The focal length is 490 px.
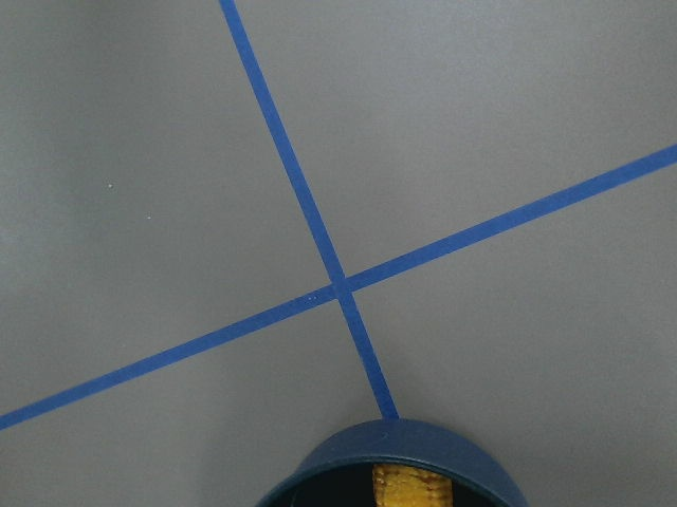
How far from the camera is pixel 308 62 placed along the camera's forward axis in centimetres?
33.1

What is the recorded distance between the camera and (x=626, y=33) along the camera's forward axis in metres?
0.293

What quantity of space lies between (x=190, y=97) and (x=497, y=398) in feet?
0.945

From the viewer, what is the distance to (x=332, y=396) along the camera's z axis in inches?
12.49

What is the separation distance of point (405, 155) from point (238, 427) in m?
0.212

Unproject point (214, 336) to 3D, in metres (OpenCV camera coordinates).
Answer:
(-0.085, 0.058, 0.335)

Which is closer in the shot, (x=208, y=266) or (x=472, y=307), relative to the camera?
(x=472, y=307)

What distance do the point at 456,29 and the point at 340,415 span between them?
0.854 ft

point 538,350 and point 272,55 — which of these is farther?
point 272,55

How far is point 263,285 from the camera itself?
330 millimetres

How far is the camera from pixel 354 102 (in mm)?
324

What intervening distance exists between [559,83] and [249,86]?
202 millimetres

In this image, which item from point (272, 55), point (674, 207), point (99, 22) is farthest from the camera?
point (99, 22)

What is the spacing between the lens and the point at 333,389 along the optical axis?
0.317 meters

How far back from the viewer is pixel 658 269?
0.930 feet

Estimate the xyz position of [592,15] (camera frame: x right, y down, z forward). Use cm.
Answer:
(15.5, -14.5, 29.7)

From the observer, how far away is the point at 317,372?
0.320 metres

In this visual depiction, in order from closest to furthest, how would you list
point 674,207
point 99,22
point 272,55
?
point 674,207, point 272,55, point 99,22

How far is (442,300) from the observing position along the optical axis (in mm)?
307

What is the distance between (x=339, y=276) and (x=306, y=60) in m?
0.148

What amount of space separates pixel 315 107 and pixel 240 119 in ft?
0.177

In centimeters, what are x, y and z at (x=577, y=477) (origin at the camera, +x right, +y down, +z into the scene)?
(14.0, 13.4, 28.7)

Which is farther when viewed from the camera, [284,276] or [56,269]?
[56,269]
